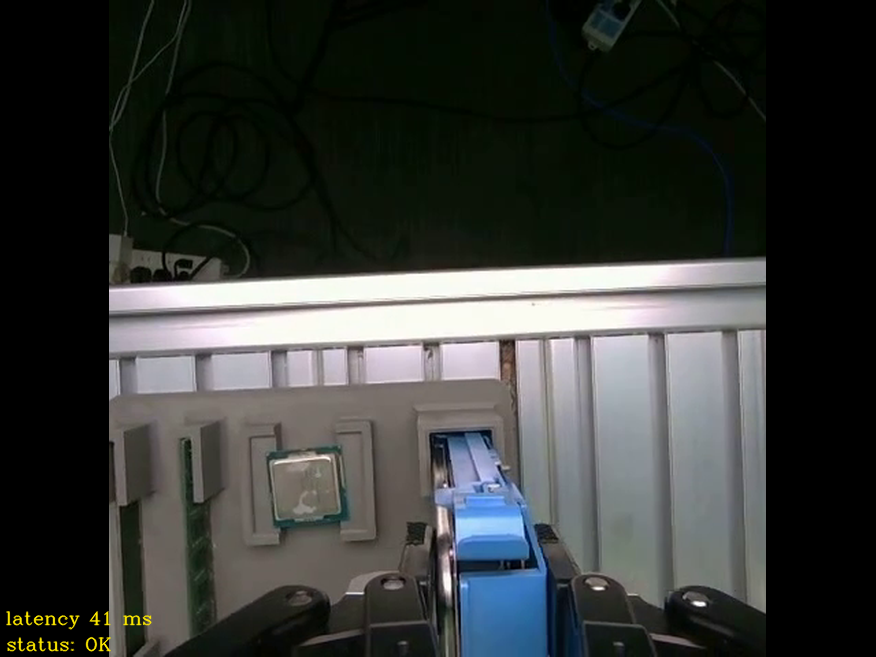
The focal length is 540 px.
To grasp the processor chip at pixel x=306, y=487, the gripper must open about 36 millimeters.
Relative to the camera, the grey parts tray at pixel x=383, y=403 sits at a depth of 273 millimeters.
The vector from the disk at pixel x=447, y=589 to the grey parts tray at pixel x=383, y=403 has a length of 149 millimeters.
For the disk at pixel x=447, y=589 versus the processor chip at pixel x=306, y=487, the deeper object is the processor chip.
